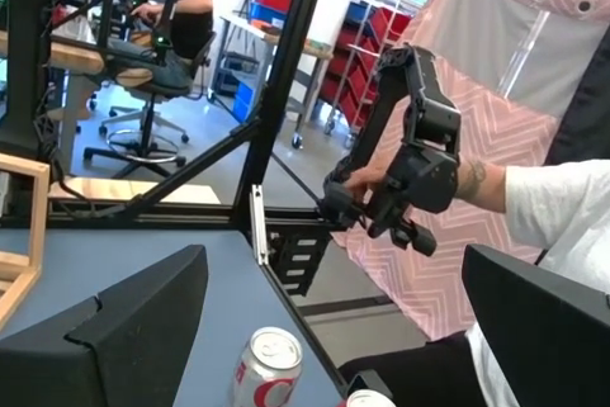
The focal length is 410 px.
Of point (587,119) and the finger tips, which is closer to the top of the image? point (587,119)
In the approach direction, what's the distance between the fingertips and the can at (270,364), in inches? 7.1 in
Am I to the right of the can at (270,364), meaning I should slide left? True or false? true
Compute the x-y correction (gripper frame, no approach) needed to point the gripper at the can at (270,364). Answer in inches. 1.4 in to the left, 8.0 in down
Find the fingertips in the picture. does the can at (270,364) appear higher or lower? lower
